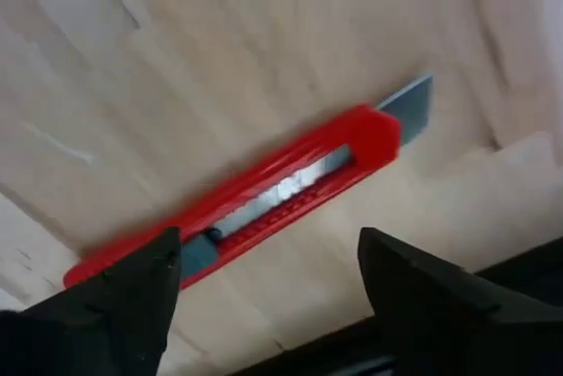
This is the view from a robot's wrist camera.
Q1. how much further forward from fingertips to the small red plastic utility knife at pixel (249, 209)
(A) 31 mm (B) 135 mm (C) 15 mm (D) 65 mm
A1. A

